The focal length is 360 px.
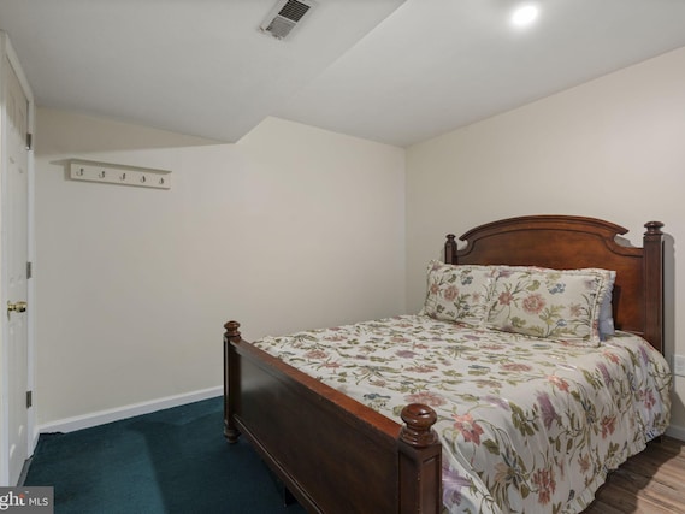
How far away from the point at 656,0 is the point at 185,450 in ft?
11.3

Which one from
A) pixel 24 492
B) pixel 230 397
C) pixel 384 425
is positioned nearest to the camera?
pixel 384 425

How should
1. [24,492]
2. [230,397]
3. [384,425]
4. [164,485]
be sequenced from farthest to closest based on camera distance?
[230,397], [164,485], [24,492], [384,425]

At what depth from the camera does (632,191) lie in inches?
92.4

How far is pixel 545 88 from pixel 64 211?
3447 millimetres

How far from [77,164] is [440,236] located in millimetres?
3001

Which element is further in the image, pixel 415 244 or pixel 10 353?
pixel 415 244

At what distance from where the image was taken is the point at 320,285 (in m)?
3.50

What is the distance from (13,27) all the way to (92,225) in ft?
4.07

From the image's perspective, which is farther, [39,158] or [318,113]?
[318,113]

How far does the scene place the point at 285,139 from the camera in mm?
3305

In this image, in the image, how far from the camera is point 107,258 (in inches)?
102

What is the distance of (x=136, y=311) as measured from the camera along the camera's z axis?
2687 millimetres

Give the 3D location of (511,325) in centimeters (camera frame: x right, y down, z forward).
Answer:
(110, 44, 233)

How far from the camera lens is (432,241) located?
3.73 m

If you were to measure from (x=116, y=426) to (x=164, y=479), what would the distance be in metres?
0.86

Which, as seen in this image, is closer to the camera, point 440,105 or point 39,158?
point 39,158

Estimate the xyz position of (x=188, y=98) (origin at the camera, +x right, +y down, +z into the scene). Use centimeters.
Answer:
(-93, -96, 224)

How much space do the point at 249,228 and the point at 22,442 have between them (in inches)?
74.8

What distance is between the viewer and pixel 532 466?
4.08ft

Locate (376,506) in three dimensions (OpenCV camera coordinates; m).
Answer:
(0.11, 0.77, 1.12)

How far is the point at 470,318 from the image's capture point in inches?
101

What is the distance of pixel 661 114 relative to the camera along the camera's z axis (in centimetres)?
222
